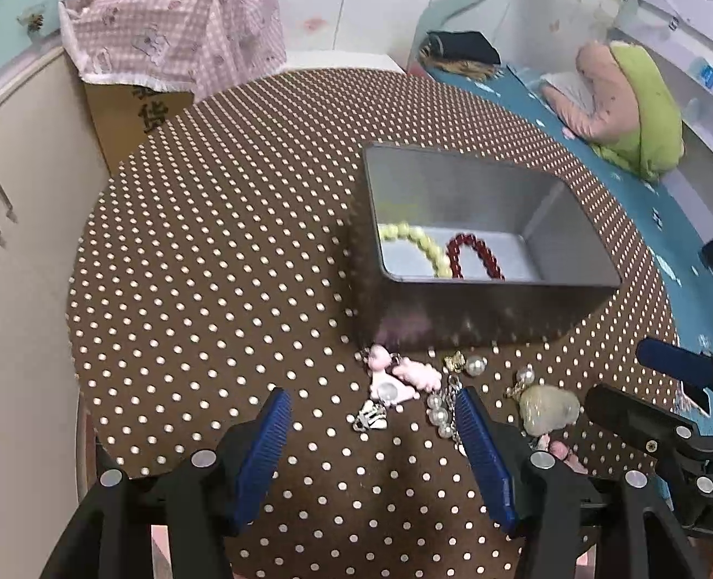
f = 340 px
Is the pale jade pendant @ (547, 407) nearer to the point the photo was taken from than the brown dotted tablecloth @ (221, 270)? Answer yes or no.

Yes.

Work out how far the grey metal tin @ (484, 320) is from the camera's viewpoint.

Roughly 0.162 m.

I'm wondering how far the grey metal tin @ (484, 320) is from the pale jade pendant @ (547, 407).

Roughly 0.068 m.

